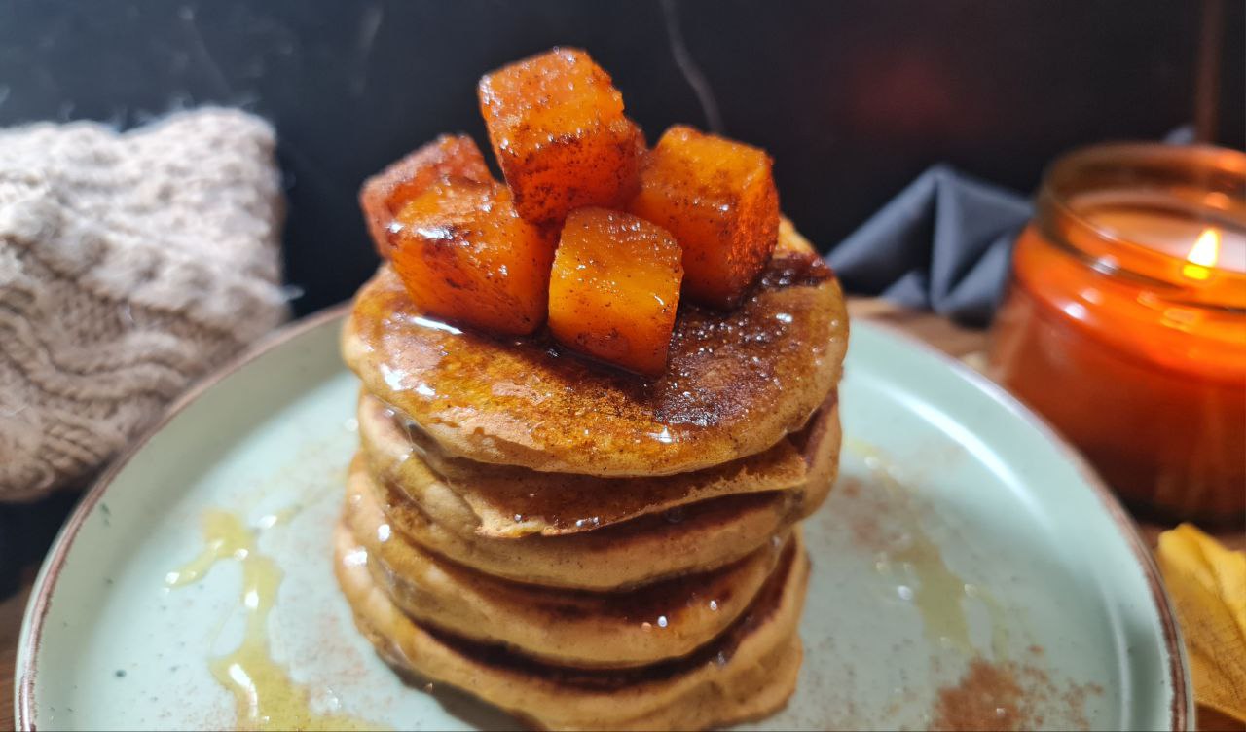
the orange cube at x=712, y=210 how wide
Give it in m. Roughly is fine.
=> 0.03 m
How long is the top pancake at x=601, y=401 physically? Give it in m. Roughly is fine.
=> 0.09 m
